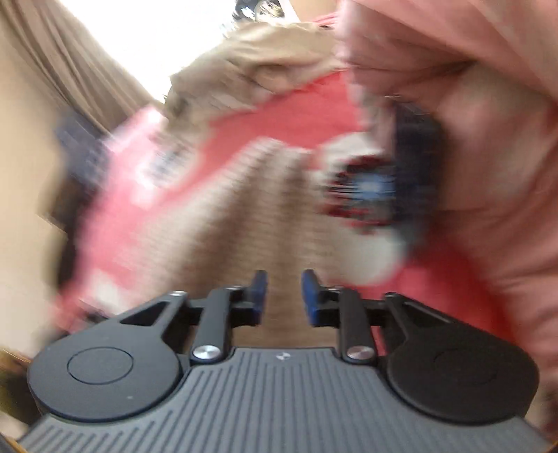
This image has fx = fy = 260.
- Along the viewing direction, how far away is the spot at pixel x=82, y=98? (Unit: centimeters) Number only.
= 138.1
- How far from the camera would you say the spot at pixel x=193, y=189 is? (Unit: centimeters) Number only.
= 48.2
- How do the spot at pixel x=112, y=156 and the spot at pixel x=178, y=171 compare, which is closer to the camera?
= spot at pixel x=178, y=171
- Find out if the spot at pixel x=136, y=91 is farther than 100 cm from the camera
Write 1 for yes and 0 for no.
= 1
